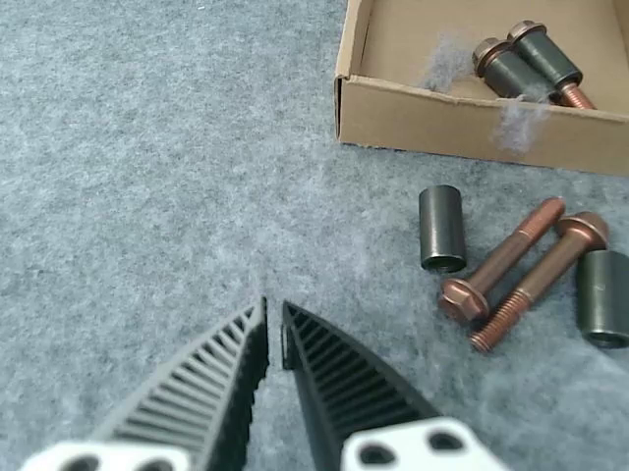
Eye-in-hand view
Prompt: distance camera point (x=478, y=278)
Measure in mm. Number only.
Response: 175

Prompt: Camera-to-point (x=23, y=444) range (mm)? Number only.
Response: 169

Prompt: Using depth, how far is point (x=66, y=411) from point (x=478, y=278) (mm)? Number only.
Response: 170

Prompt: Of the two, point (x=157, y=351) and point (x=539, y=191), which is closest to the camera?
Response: point (x=157, y=351)

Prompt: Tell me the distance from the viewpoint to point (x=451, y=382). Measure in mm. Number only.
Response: 170

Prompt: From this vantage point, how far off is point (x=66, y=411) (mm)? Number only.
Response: 173

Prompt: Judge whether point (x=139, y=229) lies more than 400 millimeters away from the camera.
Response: no

